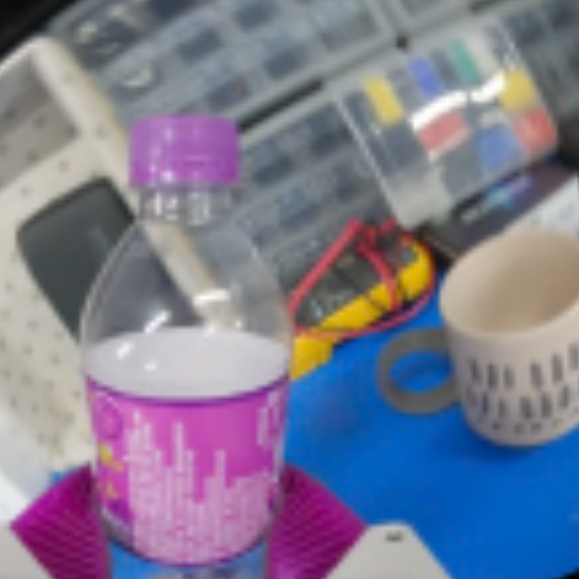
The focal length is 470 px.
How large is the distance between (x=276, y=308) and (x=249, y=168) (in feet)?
1.105

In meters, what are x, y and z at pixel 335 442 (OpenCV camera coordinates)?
(0.036, 0.107, 0.319)

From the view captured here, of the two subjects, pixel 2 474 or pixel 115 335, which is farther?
pixel 2 474

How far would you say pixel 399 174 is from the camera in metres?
0.384

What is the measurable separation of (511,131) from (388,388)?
272mm

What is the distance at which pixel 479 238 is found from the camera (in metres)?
0.348

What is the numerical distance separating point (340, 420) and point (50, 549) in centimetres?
26.9

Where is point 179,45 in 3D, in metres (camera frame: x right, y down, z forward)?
(-0.089, -0.217, 0.369)

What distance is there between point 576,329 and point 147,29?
0.395m

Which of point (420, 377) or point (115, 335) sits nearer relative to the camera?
point (115, 335)

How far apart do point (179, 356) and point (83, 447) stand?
1.364 ft

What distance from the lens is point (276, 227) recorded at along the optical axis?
1.484 feet

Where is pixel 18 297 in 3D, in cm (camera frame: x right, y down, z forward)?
(-27.4, 1.0, 42.3)

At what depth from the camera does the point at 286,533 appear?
10.8 centimetres

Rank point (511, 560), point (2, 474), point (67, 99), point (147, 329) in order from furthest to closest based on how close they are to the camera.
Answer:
1. point (2, 474)
2. point (67, 99)
3. point (511, 560)
4. point (147, 329)

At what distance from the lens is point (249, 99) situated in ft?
1.306

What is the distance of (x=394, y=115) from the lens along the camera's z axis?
0.376 meters

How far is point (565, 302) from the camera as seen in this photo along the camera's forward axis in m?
0.251

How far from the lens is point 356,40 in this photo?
1.272 feet

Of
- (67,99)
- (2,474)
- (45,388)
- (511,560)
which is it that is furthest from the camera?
(45,388)

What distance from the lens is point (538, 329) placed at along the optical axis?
7.43 inches

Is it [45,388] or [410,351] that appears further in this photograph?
[45,388]

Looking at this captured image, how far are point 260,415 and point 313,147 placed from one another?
360 millimetres
